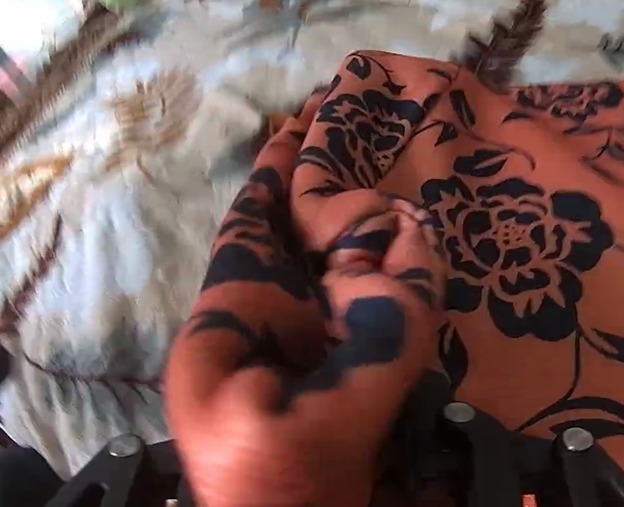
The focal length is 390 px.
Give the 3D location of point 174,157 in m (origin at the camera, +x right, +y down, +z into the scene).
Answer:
(-0.105, -0.071, 0.279)

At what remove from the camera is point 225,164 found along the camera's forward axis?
26.5cm

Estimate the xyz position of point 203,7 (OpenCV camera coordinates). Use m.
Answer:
(-0.148, -0.315, 0.423)

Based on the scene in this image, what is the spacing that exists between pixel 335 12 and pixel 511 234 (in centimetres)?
30.4

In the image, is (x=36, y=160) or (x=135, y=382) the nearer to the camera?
(x=135, y=382)

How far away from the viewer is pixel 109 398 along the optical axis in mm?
204

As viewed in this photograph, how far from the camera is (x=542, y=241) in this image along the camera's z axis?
13.7 centimetres

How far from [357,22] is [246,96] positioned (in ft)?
0.426

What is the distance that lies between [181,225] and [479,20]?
0.979 ft

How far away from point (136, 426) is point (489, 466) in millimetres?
198

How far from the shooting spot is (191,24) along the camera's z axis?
0.408 metres

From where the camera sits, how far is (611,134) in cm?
15.2

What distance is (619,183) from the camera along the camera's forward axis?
137mm

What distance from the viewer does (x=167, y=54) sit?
388 mm

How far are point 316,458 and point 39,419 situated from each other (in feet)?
0.897

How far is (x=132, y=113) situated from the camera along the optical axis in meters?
0.342

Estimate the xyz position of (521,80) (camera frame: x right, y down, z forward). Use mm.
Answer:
(155, -129, 242)

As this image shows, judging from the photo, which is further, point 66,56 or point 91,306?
point 66,56

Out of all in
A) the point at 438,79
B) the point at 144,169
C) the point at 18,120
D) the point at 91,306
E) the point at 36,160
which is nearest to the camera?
the point at 438,79

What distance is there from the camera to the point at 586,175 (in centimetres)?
14.4

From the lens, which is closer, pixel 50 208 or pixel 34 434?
pixel 34 434

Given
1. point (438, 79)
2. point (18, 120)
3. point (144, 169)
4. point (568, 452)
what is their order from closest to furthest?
point (568, 452) < point (438, 79) < point (144, 169) < point (18, 120)

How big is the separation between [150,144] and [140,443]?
0.921 feet
